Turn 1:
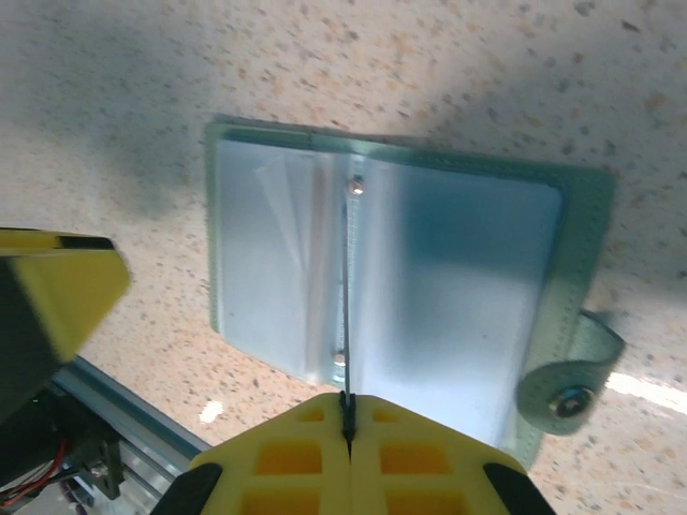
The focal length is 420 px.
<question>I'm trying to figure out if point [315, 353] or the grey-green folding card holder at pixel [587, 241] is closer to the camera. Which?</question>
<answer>the grey-green folding card holder at pixel [587, 241]</answer>
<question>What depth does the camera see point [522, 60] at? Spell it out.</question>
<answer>twelve centimetres</answer>
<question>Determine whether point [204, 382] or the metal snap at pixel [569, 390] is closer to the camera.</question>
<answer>the metal snap at pixel [569, 390]</answer>
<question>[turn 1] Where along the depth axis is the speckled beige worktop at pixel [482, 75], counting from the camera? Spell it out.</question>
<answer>twelve centimetres</answer>
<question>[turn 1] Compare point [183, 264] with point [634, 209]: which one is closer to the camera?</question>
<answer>point [634, 209]</answer>
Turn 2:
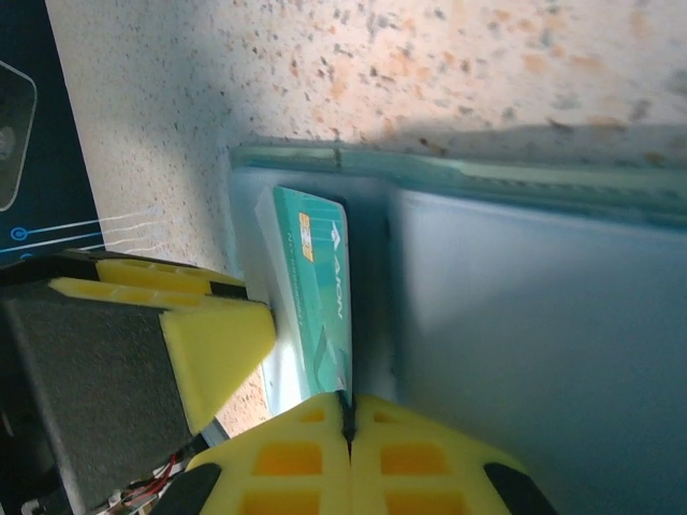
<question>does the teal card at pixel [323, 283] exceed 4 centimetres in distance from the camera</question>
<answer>yes</answer>
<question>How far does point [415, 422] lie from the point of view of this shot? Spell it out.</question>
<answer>eight centimetres</answer>
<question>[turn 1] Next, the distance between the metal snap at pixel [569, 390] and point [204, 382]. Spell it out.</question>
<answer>nineteen centimetres</answer>
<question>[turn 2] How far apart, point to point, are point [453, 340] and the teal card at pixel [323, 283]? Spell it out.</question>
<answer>four centimetres</answer>
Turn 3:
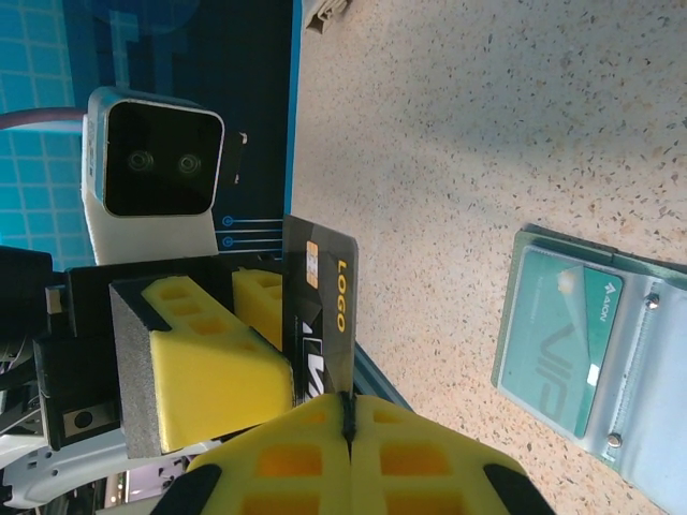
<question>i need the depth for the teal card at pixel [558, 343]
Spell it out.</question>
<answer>twenty-two centimetres</answer>
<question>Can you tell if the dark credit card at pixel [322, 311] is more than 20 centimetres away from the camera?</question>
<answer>no</answer>
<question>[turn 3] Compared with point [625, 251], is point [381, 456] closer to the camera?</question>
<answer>yes</answer>
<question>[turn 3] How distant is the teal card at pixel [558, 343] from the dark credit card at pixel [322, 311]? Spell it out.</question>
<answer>seventeen centimetres</answer>
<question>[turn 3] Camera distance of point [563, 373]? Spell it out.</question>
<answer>twenty-two centimetres</answer>
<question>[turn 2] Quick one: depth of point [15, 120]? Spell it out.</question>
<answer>thirteen centimetres</answer>
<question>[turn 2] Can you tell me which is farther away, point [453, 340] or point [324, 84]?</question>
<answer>point [324, 84]</answer>
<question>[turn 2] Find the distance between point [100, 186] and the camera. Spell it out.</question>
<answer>forty-five centimetres</answer>
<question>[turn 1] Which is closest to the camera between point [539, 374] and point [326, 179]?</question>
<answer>point [539, 374]</answer>
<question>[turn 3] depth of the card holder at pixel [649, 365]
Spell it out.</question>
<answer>eighteen centimetres</answer>
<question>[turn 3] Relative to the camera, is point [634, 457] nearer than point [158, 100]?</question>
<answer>no</answer>
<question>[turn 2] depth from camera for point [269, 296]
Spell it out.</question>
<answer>fourteen centimetres</answer>
